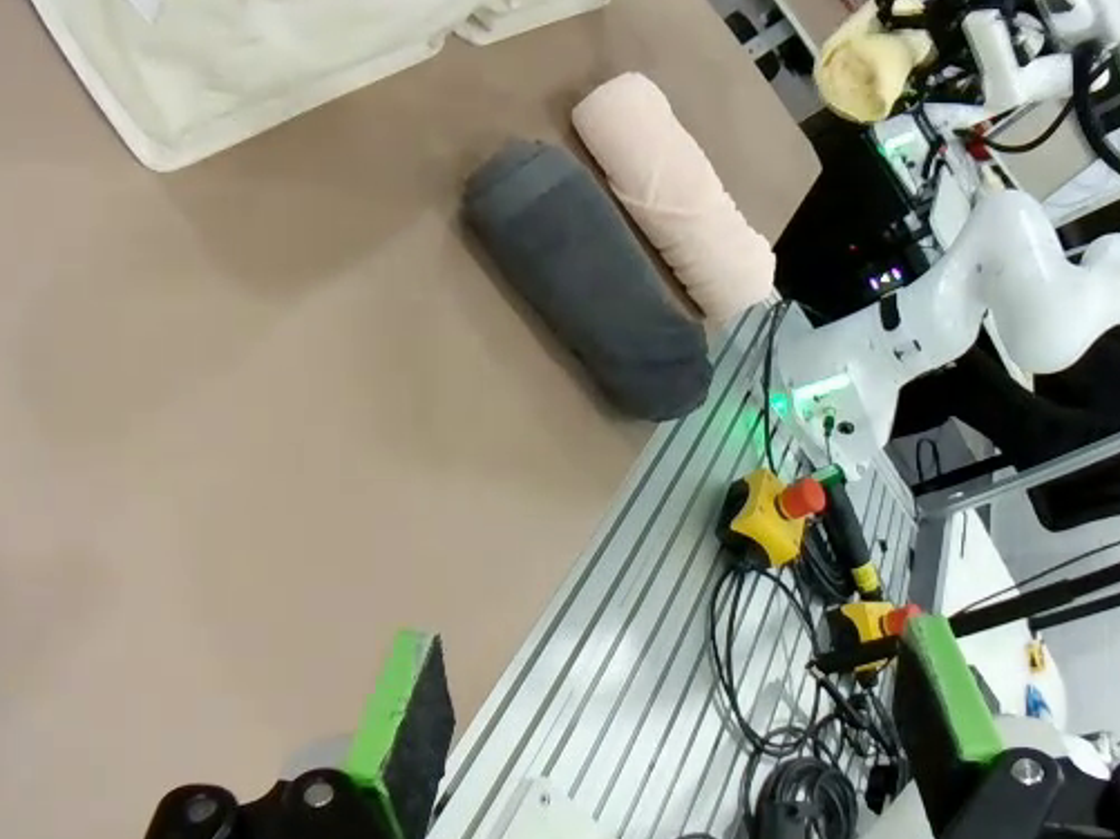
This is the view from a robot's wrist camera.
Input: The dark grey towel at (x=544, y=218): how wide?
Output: about 73 millimetres
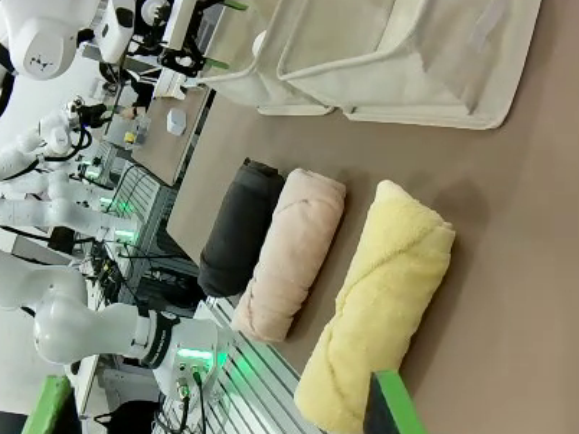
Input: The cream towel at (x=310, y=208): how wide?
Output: about 72 millimetres
